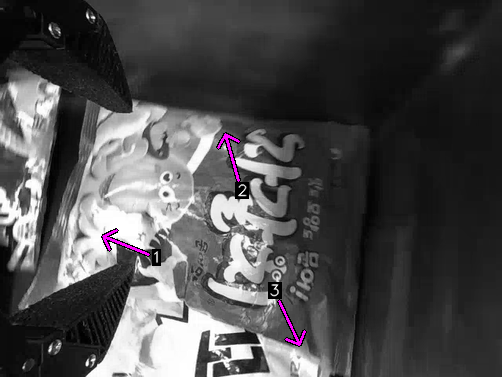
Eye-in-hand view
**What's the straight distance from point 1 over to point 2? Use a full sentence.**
The segment joining point 1 and point 2 has a length of 10.9 centimeters.

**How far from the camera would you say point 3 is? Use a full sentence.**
Measured from the camera, point 3 is 21.4 centimeters away.

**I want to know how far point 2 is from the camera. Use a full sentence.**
The estimated depth of point 2 from the camera is 22.0 centimeters.

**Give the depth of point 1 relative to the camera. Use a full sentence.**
The camera sees point 1 at a depth of 20.8 centimeters.

